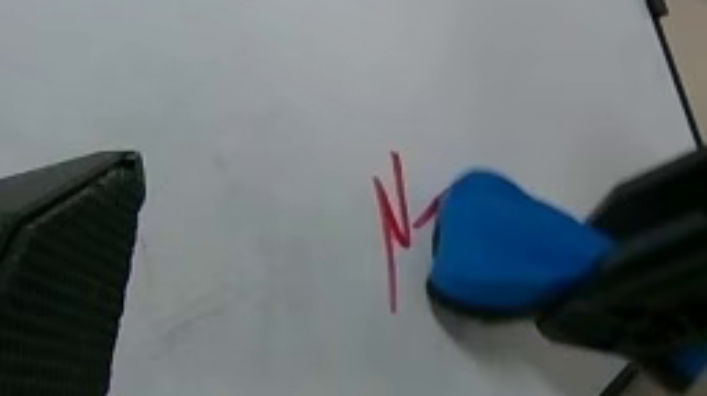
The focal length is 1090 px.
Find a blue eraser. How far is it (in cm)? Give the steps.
Pixel: (507, 259)
Edges: (439, 222), (561, 291)
Span in the image = √((561 − 439)² + (291 − 222)²) = 140 px
Physical span ≈ 3.1 cm
Distance = focal length × physical span / span in the image = 1090 × 3.1 / 140 = 24.1 cm
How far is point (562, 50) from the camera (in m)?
0.32
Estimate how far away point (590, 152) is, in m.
0.32
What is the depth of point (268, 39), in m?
0.24
